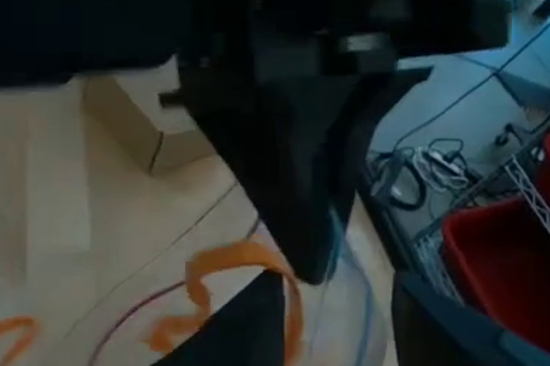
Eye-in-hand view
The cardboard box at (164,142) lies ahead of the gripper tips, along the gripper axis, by 0.28 metres.
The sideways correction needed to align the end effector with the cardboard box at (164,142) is 0.12 metres to the left.
